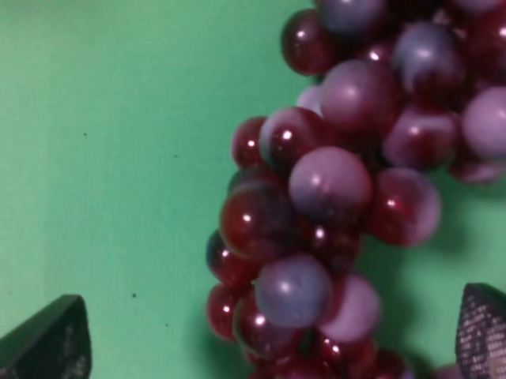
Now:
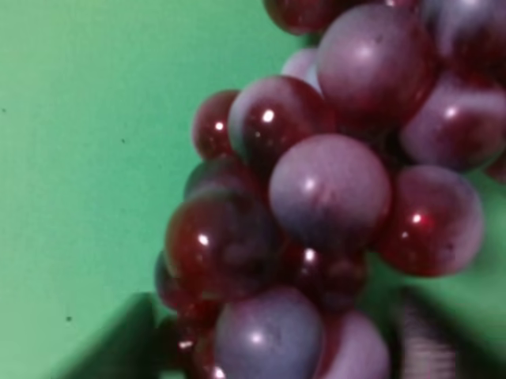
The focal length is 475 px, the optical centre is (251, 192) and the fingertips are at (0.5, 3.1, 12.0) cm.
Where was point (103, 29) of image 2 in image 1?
[160, 73]
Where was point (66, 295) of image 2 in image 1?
[131, 276]
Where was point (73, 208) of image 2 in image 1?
[136, 208]
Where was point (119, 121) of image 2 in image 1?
[172, 141]
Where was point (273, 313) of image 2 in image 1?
[296, 268]
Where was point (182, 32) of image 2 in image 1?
[220, 75]
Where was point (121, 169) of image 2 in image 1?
[173, 178]
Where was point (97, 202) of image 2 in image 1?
[155, 203]
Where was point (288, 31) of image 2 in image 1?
[301, 73]
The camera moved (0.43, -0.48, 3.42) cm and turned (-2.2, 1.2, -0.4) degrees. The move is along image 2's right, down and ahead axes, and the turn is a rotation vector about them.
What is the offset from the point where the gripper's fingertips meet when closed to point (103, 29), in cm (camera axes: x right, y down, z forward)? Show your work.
Match in image 1: (160, 73)
Lens distortion: small
Corrected for the turn = (160, 73) rotated by (2.2, -1.2, 0.4) degrees = (150, 52)
Disparity in x = 150 - 103 = 47 px
Pixels from centre = 150 - 251 = -101 px
Depth = (focal length * move right - pixels from centre * move ahead) / disparity = (475 * 0.43 - (-101) * 3.42) / 47 = (204.25 - (-345.42)) / 47 = 549.67 / 47 = 11.7 cm
Right of the camera = (x - centre x) * depth / focal length = (103 - 251) * 11.7 / 475 = -3.6 cm
Down from the camera = (y - centre y) * depth / focal length = (29 - 192) * 11.7 / 475 = -4.0 cm
Offset = (right, down, depth) - fingertips = (-3.6, -4.0, 11.7) - (0.5, 3.1, 12.0) = (-4.1, -7.1, -0.3) cm
Would closing now pinch that exact spot? no
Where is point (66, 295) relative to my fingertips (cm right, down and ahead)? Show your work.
Match in image 1: (131, 276)
Lens distortion: small
Corrected for the turn = (131, 276) rotated by (2.2, -1.2, 0.4) degrees = (121, 257)
Disparity in x = 121 - 66 = 55 px
Pixels from centre = 121 - 251 = -130 px
Depth = (focal length * move right - pixels from centre * move ahead) / disparity = (475 * 0.43 - (-130) * 3.42) / 55 = (204.25 - (-444.6)) / 55 = 648.85 / 55 = 11.8 cm
Right of the camera = (x - centre x) * depth / focal length = (66 - 251) * 11.8 / 475 = -4.6 cm
Down from the camera = (y - centre y) * depth / focal length = (295 - 192) * 11.8 / 475 = 2.6 cm
Offset = (right, down, depth) - fingertips = (-4.6, 2.6, 11.8) - (0.5, 3.1, 12.0) = (-5.1, -0.5, -0.2) cm
Would closing now pinch that exact spot? no
